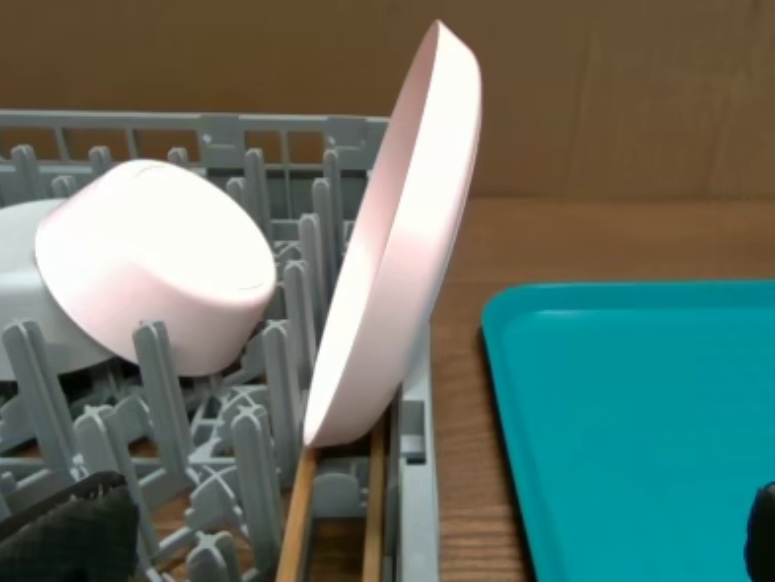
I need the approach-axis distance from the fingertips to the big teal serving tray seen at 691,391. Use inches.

9.5

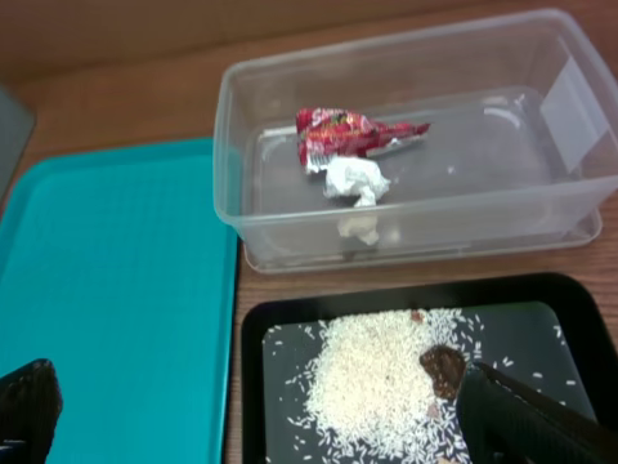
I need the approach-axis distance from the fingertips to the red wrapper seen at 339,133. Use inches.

14.3

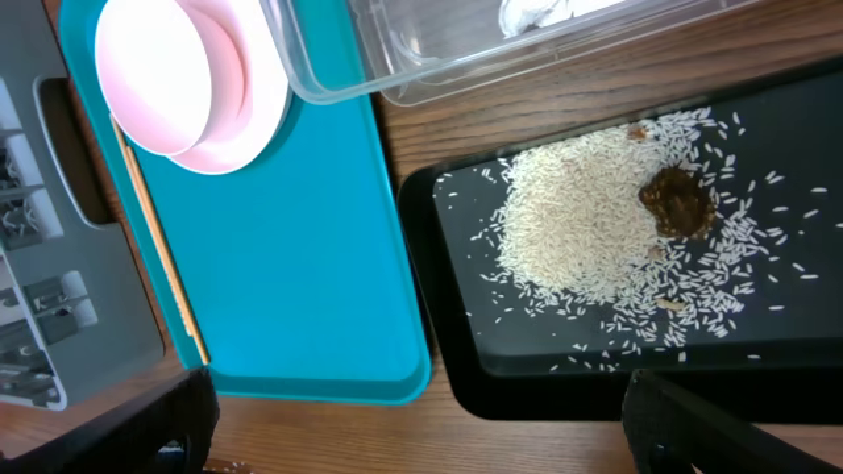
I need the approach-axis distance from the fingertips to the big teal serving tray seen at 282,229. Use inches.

10.8

